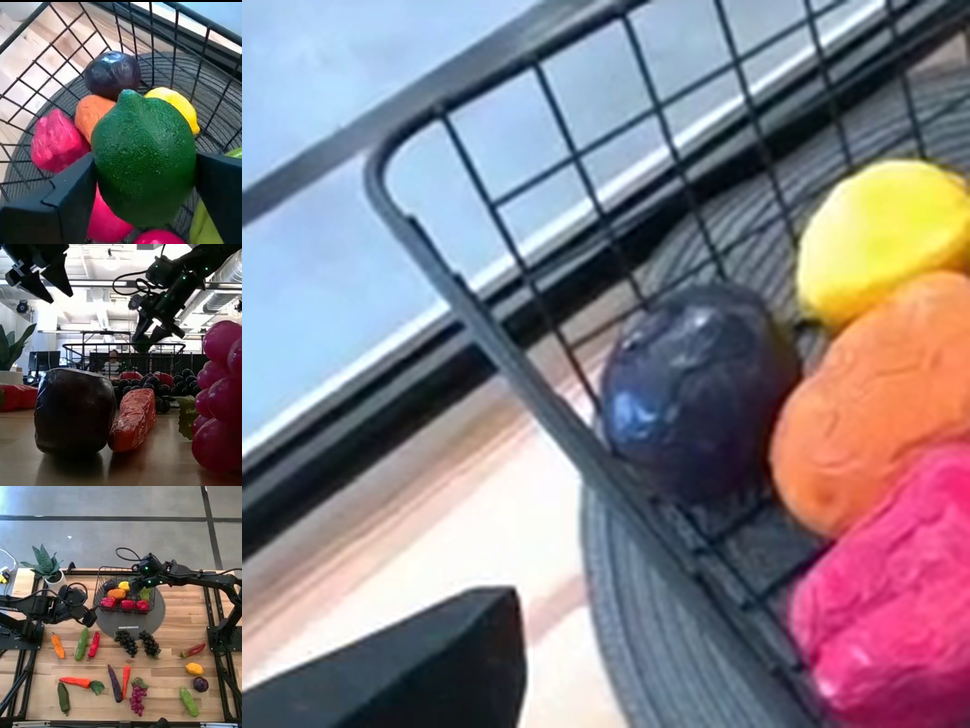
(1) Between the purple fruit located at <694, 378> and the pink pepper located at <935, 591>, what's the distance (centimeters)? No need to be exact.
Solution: The distance is about 10 cm.
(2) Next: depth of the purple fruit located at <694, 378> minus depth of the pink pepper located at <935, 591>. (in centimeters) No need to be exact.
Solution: Just about 6 cm.
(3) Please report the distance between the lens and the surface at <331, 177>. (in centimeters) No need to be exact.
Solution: Roughly 189 cm.
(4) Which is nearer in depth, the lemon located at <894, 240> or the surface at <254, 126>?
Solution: It's the lemon located at <894, 240>.
